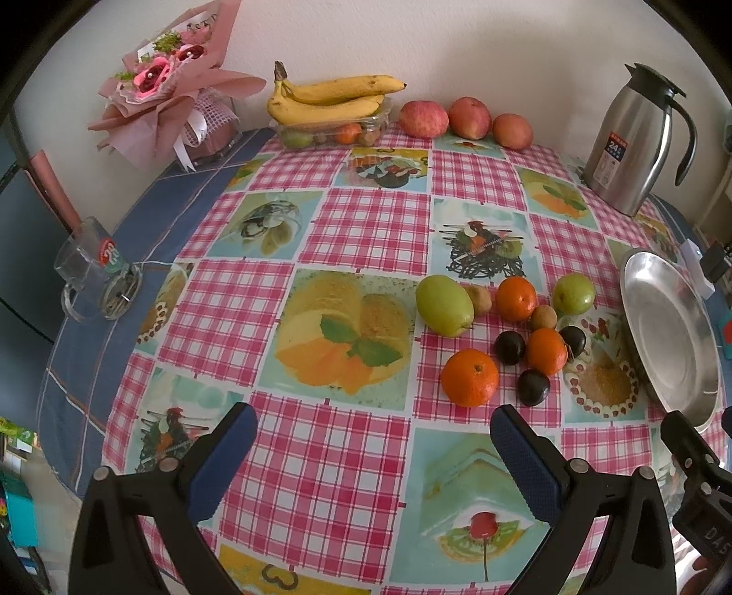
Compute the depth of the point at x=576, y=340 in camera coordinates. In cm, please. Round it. 19 cm.
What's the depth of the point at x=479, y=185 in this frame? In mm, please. 311 mm.
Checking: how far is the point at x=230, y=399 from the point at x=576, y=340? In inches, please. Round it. 11 in.
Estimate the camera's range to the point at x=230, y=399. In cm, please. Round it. 20 cm.
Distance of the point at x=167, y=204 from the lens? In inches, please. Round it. 14 in.
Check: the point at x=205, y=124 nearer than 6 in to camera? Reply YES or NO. NO.
